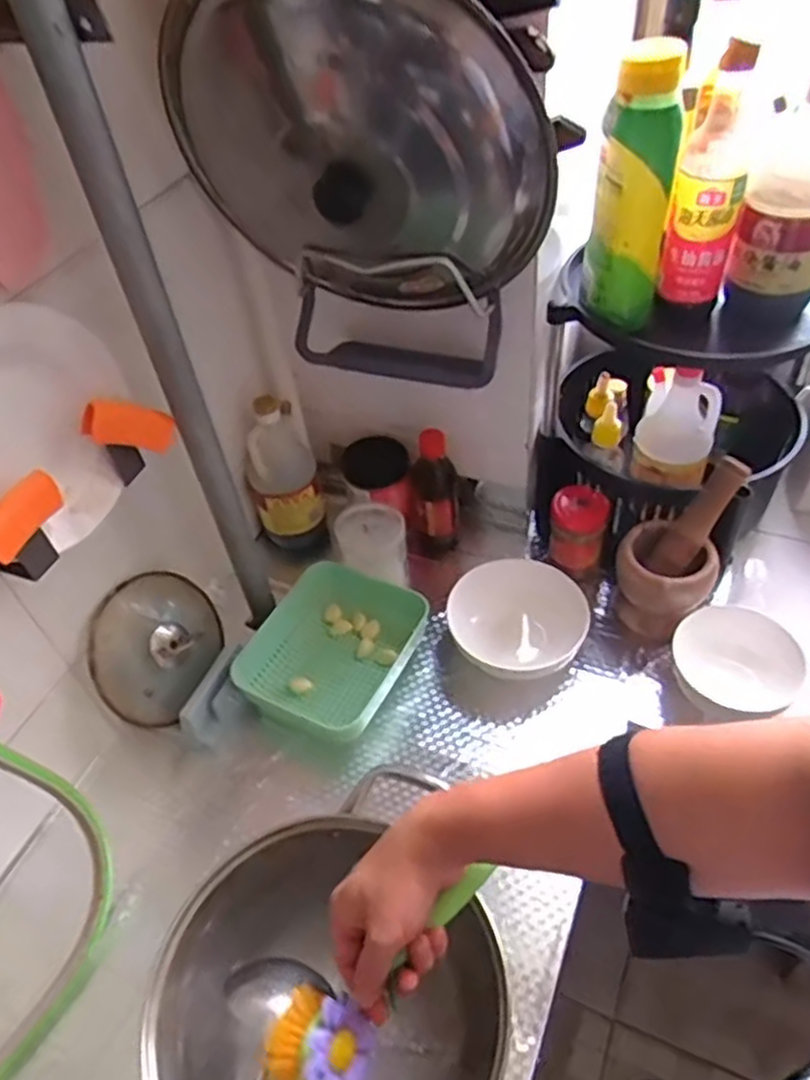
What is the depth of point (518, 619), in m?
0.804
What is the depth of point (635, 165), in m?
0.636
